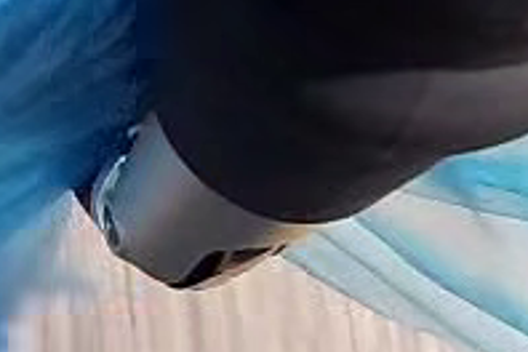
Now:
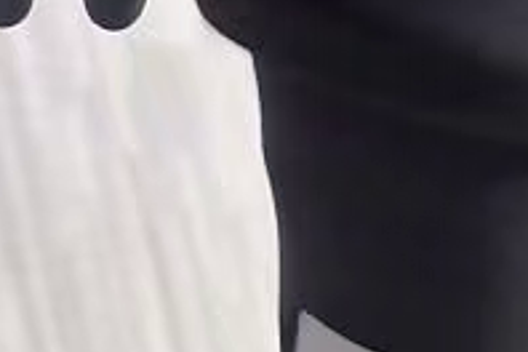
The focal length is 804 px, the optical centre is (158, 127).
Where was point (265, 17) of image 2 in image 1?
on the gripper
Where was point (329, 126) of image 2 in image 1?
on the gripper
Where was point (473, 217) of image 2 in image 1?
on the gripper
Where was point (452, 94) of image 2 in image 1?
on the gripper
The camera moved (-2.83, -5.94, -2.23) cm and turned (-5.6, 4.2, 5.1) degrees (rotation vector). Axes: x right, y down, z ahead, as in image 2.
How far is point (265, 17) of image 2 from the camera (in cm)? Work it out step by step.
Same point in image 1: it moves with the camera, so can't triangulate
Depth by eye ≈ 6.8 cm
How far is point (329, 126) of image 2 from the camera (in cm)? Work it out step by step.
Same point in image 1: it moves with the camera, so can't triangulate
Depth by eye ≈ 7.3 cm
